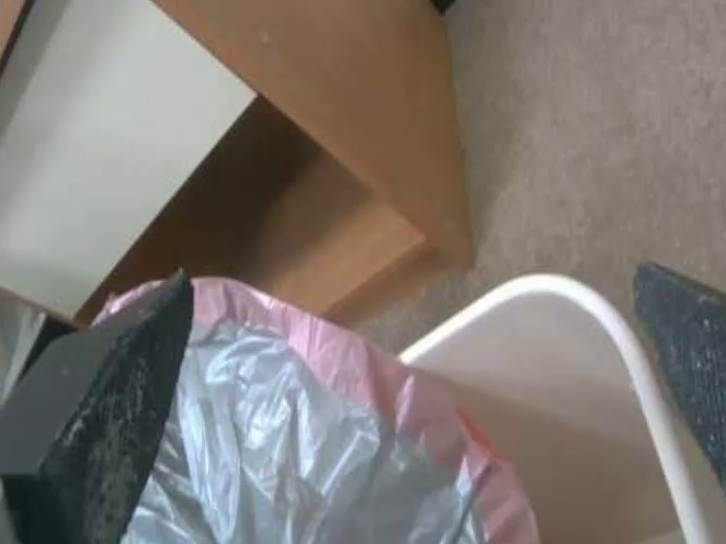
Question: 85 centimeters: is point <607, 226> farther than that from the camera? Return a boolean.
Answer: false

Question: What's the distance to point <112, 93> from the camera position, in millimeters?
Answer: 417 millimeters

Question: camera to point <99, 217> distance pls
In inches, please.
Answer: 20.2 inches

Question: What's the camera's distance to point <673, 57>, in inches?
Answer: 19.9 inches

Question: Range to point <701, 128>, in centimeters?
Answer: 46.6 centimeters

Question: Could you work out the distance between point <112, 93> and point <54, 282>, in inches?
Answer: 9.6 inches

